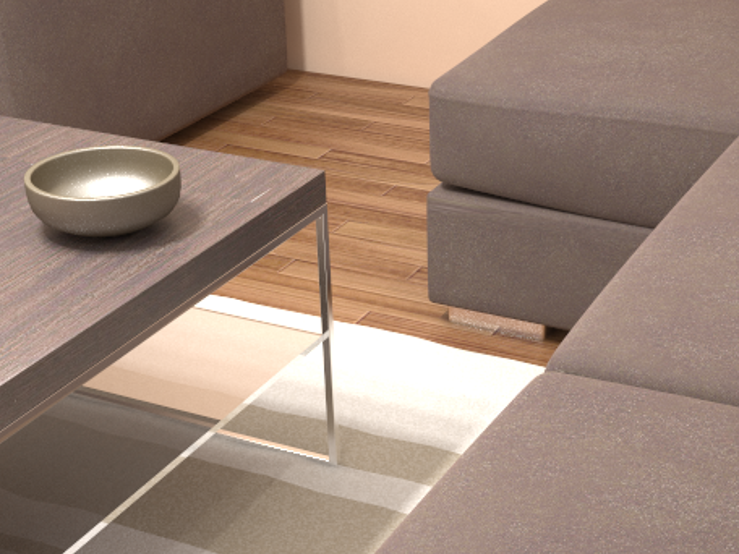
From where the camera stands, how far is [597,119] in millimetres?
2687

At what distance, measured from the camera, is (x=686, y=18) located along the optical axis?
2980mm

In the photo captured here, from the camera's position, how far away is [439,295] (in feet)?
9.90

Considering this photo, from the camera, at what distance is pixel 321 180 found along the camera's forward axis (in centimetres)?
232

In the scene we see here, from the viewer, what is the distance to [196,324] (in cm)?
249

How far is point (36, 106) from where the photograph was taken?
11.5 ft

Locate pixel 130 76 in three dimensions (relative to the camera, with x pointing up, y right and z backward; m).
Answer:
(0.51, -0.61, -3.80)

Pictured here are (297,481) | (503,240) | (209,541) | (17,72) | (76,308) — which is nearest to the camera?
(76,308)

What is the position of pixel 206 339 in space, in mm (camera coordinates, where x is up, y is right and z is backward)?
(-106, -273, -2437)

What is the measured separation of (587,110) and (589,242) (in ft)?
0.86

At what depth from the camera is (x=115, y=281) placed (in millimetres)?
1965

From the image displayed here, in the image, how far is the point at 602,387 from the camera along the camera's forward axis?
167 centimetres

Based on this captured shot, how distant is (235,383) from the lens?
2.30 metres

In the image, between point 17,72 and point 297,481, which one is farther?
point 17,72

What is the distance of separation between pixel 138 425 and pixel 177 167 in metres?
0.39

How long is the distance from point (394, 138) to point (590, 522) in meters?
2.81

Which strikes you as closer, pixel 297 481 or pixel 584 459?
pixel 584 459

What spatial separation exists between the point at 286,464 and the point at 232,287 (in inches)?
31.0

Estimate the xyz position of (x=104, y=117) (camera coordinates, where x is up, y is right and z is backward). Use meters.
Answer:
(0.40, -0.67, -3.73)

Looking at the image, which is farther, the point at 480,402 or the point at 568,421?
the point at 480,402

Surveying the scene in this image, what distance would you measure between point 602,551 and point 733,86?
1510mm

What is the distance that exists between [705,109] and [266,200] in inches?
34.4

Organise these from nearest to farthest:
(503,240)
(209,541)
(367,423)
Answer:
1. (209,541)
2. (367,423)
3. (503,240)
